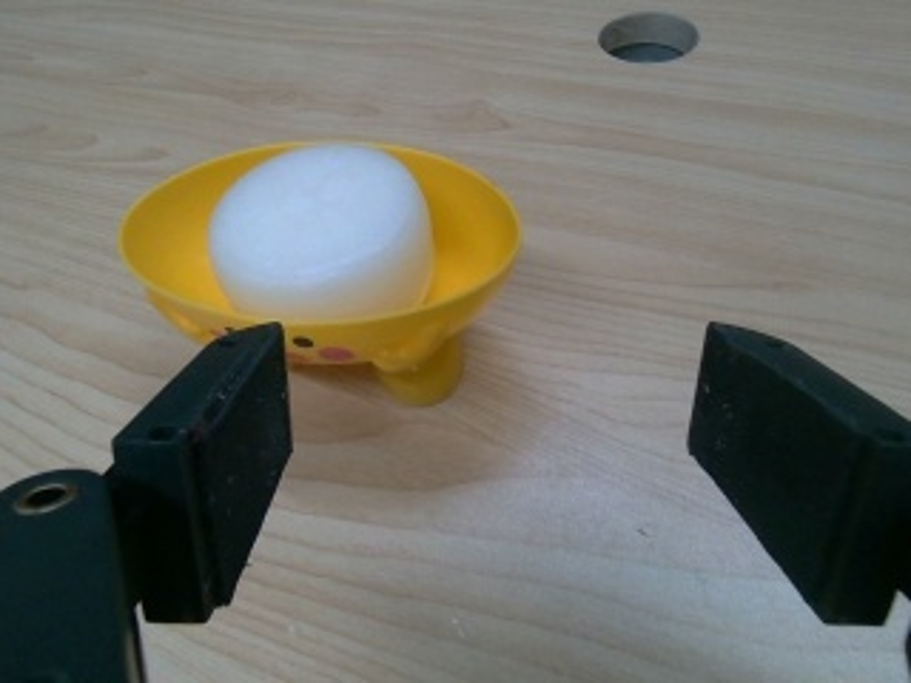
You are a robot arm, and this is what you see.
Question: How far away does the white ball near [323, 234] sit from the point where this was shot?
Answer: 0.170 m.

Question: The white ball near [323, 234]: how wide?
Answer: 0.063 m.

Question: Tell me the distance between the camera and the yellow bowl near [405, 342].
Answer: 0.169 m.

